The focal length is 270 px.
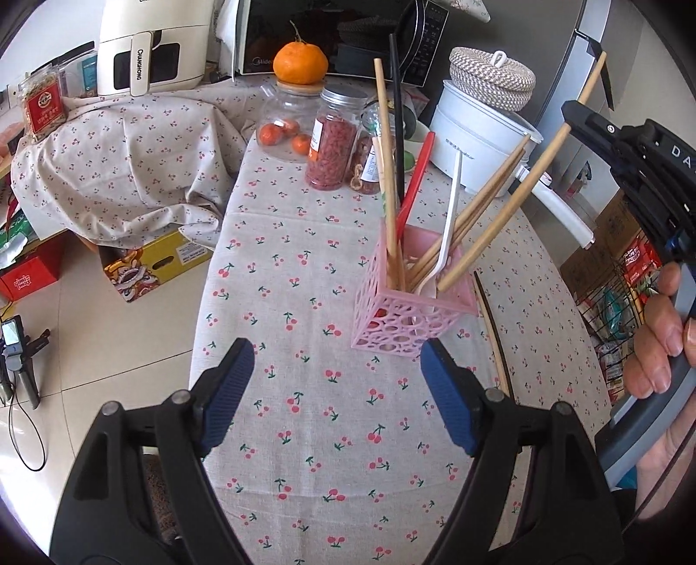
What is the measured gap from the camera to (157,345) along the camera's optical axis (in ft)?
1.579

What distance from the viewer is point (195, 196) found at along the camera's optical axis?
49.3 centimetres

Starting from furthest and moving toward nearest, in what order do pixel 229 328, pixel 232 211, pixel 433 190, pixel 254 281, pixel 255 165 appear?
pixel 433 190 > pixel 255 165 > pixel 232 211 > pixel 254 281 > pixel 229 328

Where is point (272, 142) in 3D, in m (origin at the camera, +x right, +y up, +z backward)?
(-0.104, 0.216, -0.396)

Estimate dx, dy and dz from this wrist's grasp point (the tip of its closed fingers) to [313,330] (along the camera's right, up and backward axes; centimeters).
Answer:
(-2.1, -1.9, -12.0)

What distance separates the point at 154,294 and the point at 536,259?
2.766ft

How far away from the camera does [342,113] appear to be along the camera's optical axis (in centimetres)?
28.4

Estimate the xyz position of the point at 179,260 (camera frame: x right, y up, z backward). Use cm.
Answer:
(-37.1, 2.9, -55.7)

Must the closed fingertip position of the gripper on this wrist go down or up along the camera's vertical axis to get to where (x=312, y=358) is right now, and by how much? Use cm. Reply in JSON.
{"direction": "down", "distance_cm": 4.2}

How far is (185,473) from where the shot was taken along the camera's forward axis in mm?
42

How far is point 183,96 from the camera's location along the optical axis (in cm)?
34.6

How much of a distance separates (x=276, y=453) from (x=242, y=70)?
53.2 centimetres

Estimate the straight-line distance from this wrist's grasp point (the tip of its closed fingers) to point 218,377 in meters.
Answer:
0.064

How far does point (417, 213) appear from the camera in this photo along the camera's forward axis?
0.393 metres

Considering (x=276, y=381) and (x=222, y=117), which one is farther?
(x=222, y=117)

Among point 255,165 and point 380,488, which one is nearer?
point 380,488

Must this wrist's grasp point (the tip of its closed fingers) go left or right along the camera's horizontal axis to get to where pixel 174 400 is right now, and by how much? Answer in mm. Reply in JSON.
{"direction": "left", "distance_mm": 50}

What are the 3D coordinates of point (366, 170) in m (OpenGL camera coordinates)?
(0.043, 0.145, -0.358)

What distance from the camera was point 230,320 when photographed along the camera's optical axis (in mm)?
237

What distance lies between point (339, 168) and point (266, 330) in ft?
0.782

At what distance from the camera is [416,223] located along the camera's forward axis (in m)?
0.377

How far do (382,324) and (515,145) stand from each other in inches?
16.58

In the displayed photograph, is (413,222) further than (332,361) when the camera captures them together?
Yes

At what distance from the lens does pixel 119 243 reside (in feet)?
1.400

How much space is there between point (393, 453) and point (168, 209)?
1.842ft

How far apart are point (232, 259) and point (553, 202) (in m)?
0.554

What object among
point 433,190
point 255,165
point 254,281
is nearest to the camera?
point 254,281
